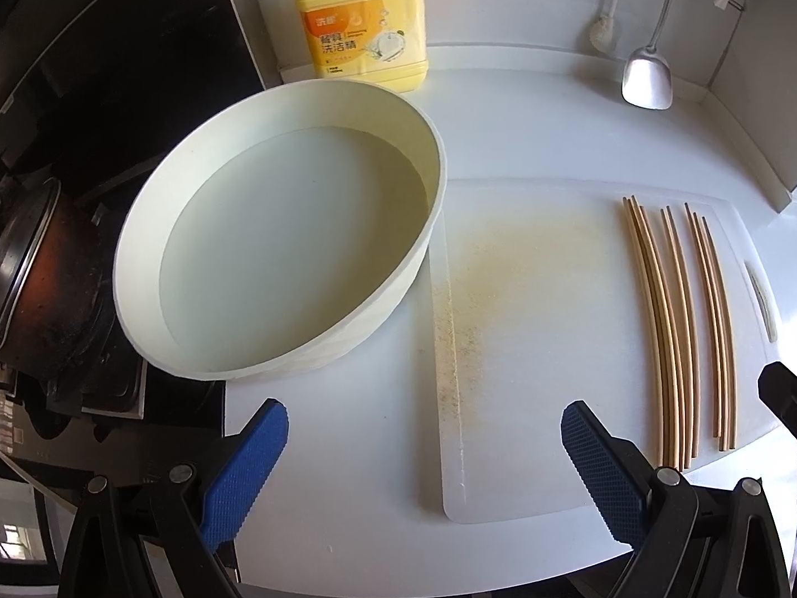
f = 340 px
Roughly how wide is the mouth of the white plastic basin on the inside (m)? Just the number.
0.276
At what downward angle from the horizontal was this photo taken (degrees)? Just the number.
65
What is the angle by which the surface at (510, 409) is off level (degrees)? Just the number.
1
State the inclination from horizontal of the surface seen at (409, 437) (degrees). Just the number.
0
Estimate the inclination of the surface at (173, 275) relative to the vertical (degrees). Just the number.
88
